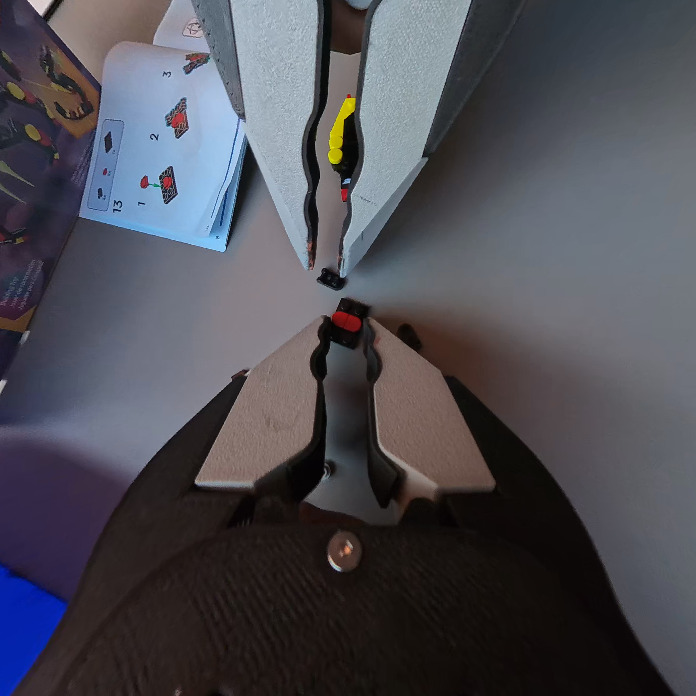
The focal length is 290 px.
<question>Taking 0.074 m as the threshold, is pixel 78,134 beyond it from the camera? Return a boolean.</question>
<answer>True</answer>
<question>Now determine: pixel 128,57 or pixel 346,430, which is farther from the camera?</question>
<answer>Pixel 128,57.</answer>
<question>Range to pixel 104,341?</question>
<answer>About 0.168 m.</answer>
